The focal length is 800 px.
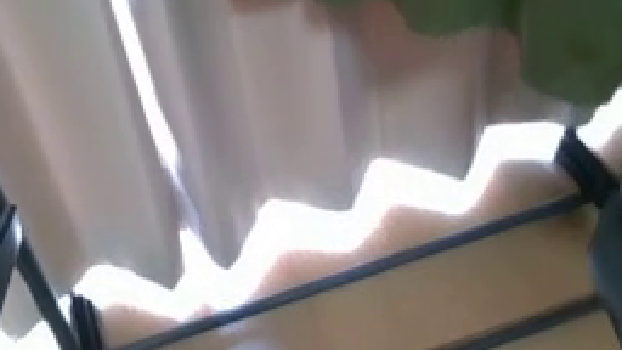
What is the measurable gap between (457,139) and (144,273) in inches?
18.22

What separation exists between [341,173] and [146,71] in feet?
1.069

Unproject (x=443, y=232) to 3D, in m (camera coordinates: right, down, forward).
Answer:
(0.178, 0.080, 1.113)

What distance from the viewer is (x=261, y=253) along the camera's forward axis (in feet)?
3.614

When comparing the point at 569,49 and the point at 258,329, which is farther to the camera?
the point at 258,329

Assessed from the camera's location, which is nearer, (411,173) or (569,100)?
(569,100)

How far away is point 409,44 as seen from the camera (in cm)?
101.3

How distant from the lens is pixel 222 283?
1079 millimetres

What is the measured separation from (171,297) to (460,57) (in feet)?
1.599

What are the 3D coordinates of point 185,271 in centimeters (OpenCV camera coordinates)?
(-17.4, 13.2, 108.1)

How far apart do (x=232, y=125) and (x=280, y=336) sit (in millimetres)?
277

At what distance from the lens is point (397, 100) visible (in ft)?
3.532

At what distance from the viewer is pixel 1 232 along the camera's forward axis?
14.7 centimetres

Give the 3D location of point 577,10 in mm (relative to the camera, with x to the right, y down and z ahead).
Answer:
(214, -132, 687)

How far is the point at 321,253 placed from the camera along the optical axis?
1098 mm

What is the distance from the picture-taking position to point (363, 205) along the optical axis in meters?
1.141

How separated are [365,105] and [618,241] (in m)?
0.886

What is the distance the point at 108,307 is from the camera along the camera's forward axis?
3.495 feet

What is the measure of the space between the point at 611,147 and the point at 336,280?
18.33 inches

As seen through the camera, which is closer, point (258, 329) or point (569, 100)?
point (569, 100)

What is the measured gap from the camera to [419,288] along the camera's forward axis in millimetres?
1056
